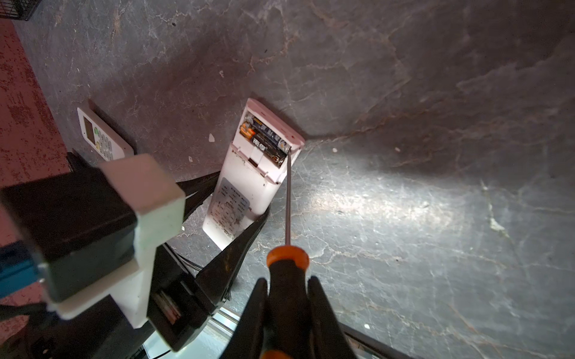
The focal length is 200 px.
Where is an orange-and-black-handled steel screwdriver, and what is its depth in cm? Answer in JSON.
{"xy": [286, 335], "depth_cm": 6.7}
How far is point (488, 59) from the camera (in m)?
0.092
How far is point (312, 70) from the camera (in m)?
0.133
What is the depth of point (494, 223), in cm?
10.9
